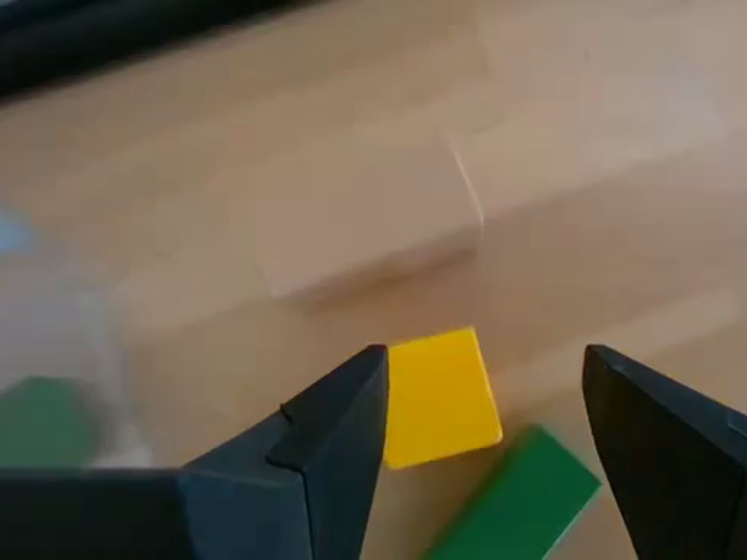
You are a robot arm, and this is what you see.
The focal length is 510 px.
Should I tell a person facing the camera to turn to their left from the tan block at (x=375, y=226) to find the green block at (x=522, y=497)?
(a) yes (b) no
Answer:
a
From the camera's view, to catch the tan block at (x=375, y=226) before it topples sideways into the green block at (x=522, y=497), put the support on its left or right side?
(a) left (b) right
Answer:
b
